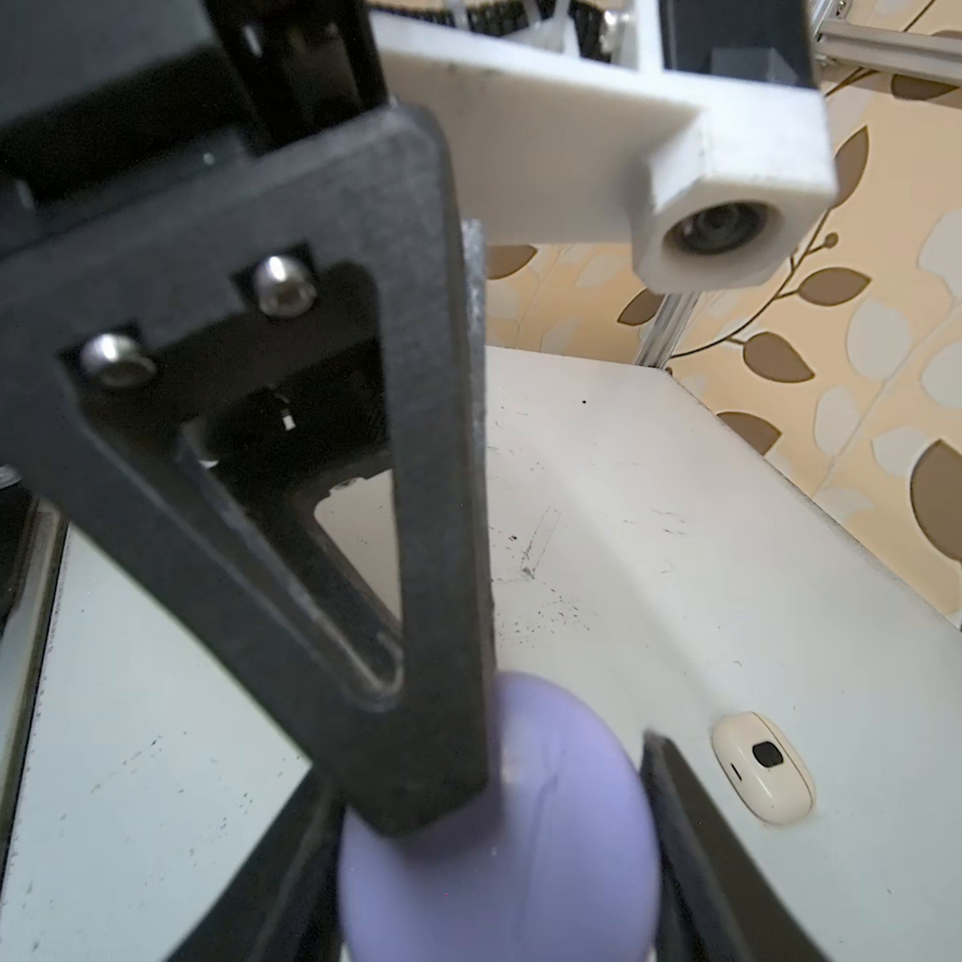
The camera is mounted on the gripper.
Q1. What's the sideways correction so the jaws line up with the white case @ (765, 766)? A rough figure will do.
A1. 15 cm to the right.

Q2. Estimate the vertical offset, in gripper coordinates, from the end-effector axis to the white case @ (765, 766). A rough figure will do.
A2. 18 cm down.

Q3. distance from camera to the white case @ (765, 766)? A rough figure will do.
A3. ~29 cm.

